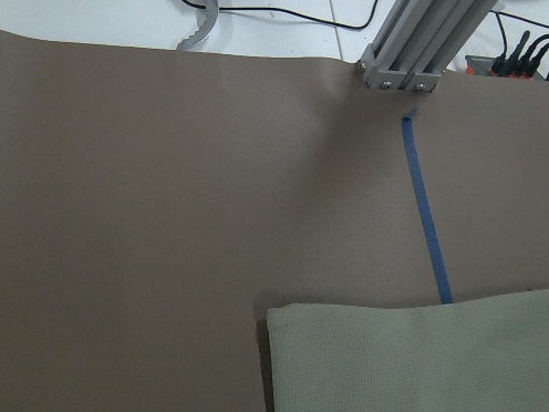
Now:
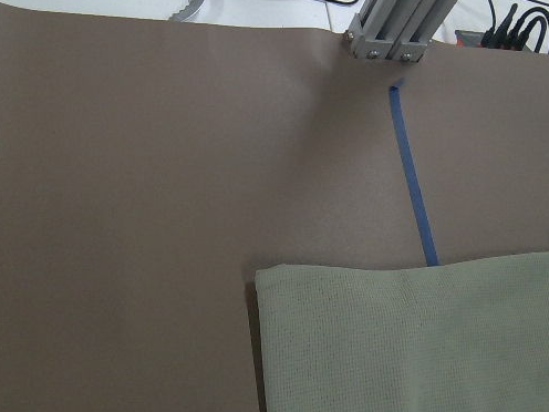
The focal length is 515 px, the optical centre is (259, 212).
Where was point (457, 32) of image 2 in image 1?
[468, 58]
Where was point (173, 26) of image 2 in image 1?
[183, 55]
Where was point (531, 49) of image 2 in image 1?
[543, 75]
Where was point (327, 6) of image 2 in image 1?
[336, 30]
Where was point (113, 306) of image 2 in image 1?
[122, 346]
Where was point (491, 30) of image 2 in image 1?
[503, 56]
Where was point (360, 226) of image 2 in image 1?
[373, 261]
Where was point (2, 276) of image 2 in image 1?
[10, 314]
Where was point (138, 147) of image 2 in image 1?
[149, 180]
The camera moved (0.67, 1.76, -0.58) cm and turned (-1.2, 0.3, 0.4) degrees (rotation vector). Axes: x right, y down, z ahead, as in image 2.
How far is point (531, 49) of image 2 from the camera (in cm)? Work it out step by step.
Same point in image 1: (543, 75)
Lens distortion: small
With the camera's turn undone = (543, 75) rotated by (1.2, -0.3, -0.4) degrees = (540, 62)
Parallax in y = 62 - 49 = 13 px
Pixels from centre = 62 - 212 = -150 px
Depth = (focal length × move down - pixels from centre × move ahead) / parallax = (515 × 1.76 - (-150) × (-0.58)) / 13 = (906.4 - 87) / 13 = 819.4 / 13 = 63.0 cm
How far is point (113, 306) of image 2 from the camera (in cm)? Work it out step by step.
Same point in image 1: (122, 346)
Lens distortion: small
With the camera's turn undone = (122, 346) rotated by (1.2, -0.3, -0.4) degrees = (121, 336)
Parallax in y = 336 - 306 = 30 px
Pixels from centre = 336 - 212 = 124 px
Depth = (focal length × move down - pixels from centre × move ahead) / parallax = (515 × 1.76 - 124 × (-0.58)) / 30 = (906.4 - (-71.92)) / 30 = 978.32 / 30 = 32.6 cm
